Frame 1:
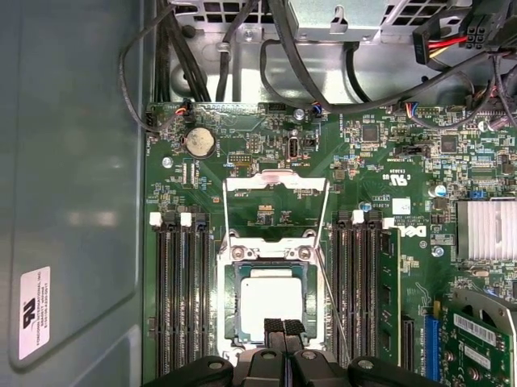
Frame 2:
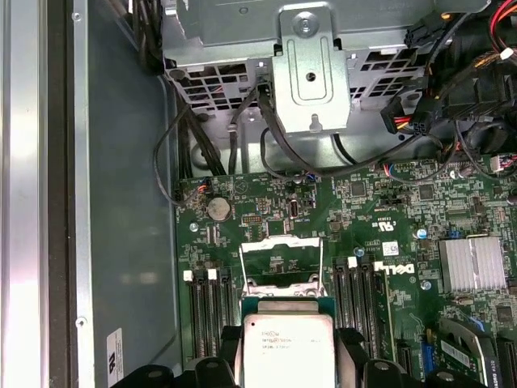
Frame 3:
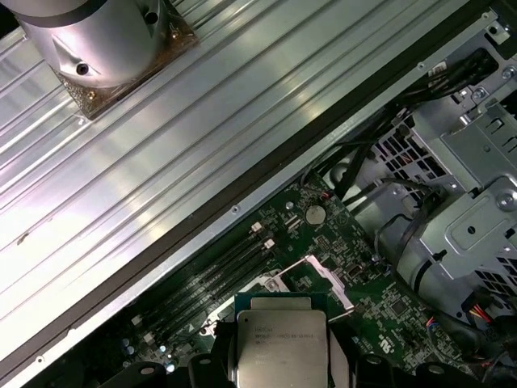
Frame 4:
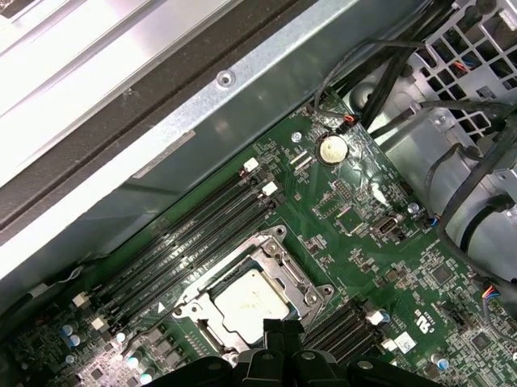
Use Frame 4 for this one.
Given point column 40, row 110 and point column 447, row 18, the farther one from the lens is point column 40, row 110.
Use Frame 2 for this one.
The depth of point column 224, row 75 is 23.6 centimetres.
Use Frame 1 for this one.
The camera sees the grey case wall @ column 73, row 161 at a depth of 14.4 centimetres.
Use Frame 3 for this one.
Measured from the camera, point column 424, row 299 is 32.8 centimetres away.
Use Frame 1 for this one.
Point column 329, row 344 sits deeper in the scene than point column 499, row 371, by 6.2 centimetres.
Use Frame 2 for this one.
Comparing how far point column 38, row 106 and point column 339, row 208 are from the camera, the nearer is point column 339, row 208.
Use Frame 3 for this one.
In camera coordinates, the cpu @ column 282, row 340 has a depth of 14.9 centimetres.
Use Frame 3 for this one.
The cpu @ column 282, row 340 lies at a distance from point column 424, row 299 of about 24.4 centimetres.
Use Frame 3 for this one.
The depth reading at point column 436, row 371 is 10.1 centimetres.
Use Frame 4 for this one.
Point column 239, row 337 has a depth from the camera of 22.3 centimetres.
